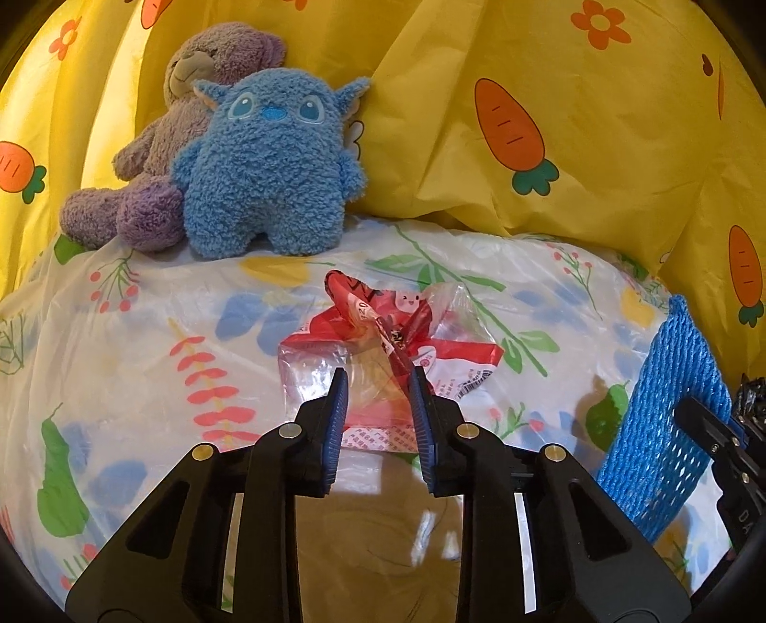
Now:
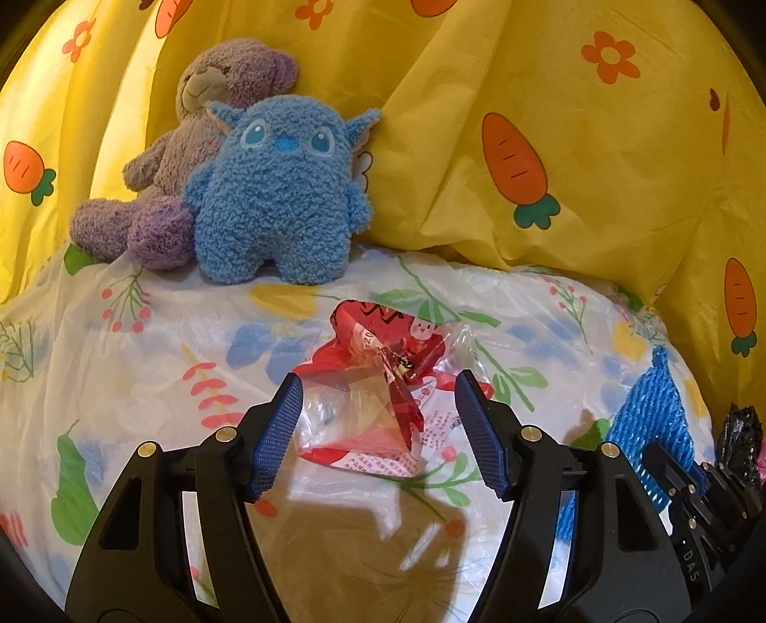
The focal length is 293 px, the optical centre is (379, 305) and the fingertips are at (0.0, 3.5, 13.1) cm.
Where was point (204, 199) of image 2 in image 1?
[192, 174]
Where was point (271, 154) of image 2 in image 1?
[259, 123]
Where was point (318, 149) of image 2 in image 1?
[307, 117]
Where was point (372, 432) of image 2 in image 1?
[376, 405]
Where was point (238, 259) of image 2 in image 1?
[228, 232]
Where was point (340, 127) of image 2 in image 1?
[329, 96]
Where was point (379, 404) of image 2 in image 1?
[384, 376]
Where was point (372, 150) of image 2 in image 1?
[363, 118]
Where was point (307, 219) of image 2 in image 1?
[297, 186]
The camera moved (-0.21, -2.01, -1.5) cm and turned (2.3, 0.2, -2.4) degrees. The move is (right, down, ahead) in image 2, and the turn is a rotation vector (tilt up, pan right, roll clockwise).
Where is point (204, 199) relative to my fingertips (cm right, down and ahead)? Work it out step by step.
Match in image 1: (192, 174)
Lens distortion: too large to triangulate
Depth ≈ 23.9 cm
Right of the camera ≈ -17.4 cm
Down from the camera ≈ -10.6 cm
From the fingertips = (right, down, depth) - fingertips = (-17.4, -10.6, 23.9) - (0.0, 3.5, 13.1) = (-17.4, -14.1, 10.8) cm
Between the fingers? no
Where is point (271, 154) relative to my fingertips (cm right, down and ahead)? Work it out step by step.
Match in image 1: (259, 123)
Lens distortion: too large to triangulate
Depth ≈ 23.0 cm
Right of the camera ≈ -9.9 cm
Down from the camera ≈ -13.9 cm
From the fingertips = (right, down, depth) - fingertips = (-9.9, -13.9, 23.0) - (0.0, 3.5, 13.1) = (-9.9, -17.4, 9.9) cm
Between the fingers? no
